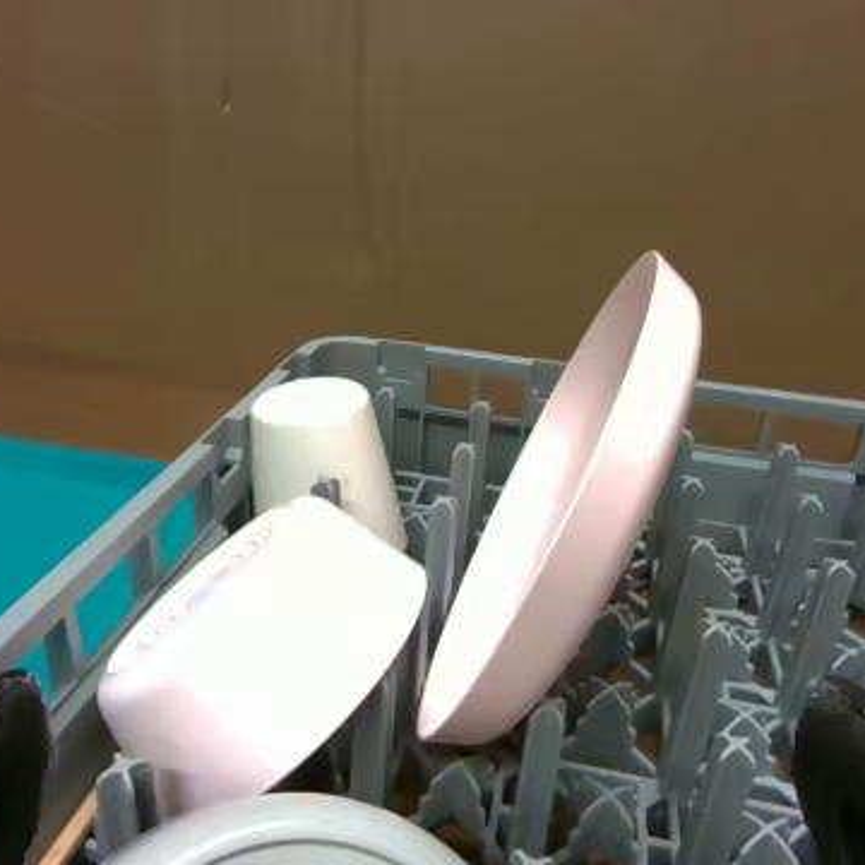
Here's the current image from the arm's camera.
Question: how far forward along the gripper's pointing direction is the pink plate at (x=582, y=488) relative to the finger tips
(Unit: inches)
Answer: 3.6 inches.

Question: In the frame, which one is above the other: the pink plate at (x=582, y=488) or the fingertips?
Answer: The pink plate at (x=582, y=488).

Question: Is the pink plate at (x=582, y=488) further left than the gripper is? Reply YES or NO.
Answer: NO.

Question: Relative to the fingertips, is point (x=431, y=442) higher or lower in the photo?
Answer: Higher.

